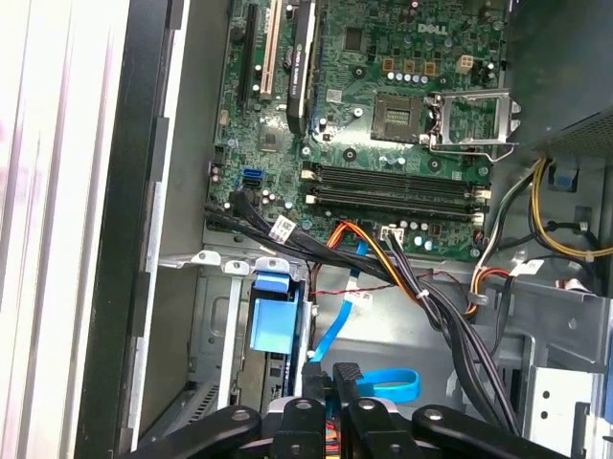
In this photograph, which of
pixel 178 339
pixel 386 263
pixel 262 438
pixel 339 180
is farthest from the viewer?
pixel 339 180

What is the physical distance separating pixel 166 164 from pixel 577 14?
0.914 ft

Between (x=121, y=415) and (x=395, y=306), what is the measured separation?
242 millimetres

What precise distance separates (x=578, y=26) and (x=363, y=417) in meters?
0.285

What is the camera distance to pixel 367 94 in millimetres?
336

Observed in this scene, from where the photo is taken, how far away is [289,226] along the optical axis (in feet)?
0.854

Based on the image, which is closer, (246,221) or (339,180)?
(246,221)

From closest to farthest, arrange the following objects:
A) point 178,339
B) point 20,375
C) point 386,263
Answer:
point 386,263 < point 178,339 < point 20,375

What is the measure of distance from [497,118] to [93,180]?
1.221ft

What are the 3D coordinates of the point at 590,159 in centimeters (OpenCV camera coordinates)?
(23.4, -6.1, 30.8)

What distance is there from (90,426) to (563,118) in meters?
0.329

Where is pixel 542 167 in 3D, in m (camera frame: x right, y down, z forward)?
(0.200, -0.056, 0.316)

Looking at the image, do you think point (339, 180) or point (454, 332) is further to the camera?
point (339, 180)

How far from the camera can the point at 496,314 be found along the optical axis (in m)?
0.291

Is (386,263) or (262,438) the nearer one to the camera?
(262,438)

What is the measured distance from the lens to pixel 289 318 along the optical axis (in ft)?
0.635

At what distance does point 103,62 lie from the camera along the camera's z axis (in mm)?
362

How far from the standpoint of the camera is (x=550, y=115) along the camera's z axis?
265 millimetres

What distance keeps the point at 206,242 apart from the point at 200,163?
0.074 metres

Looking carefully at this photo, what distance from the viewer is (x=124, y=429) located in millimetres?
182

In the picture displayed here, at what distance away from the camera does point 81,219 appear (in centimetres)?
35.8

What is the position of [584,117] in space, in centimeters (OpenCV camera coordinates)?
(17.2, -7.2, 23.1)

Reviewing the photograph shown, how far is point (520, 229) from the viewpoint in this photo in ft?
1.113
